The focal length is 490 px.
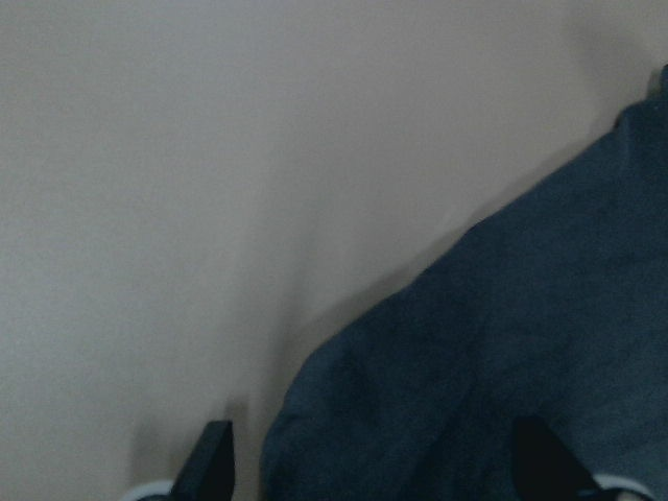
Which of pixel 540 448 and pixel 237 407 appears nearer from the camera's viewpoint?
pixel 540 448

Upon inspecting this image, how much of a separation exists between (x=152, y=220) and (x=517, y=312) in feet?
0.481

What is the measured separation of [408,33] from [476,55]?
3.7 centimetres

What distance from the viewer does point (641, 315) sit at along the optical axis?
0.686ft

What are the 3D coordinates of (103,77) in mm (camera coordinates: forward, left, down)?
(173, 82, -62)

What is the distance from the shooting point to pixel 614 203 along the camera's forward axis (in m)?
0.225

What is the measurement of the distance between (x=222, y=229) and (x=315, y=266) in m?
0.037

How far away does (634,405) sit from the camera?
196mm

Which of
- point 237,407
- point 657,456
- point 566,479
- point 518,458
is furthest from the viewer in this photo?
point 657,456

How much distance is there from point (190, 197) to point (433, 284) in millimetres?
100

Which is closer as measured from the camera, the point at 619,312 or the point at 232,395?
the point at 232,395

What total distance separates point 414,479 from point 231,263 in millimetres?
101

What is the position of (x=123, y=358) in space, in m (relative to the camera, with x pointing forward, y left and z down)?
(0.154, 0.067, 0.034)

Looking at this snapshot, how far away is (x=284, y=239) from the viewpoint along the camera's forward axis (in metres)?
0.182

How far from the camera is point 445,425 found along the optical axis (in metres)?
0.182

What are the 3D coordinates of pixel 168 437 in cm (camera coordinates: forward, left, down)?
(15.3, 5.2, 5.8)

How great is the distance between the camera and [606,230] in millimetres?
219

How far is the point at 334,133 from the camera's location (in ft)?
0.653

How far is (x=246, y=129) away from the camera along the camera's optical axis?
0.610 ft

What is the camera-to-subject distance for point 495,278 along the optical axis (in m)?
0.204

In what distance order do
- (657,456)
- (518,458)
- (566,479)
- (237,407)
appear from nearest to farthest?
(566,479) < (518,458) < (237,407) < (657,456)

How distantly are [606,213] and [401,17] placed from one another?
5.17 inches

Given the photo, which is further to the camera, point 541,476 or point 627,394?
point 627,394
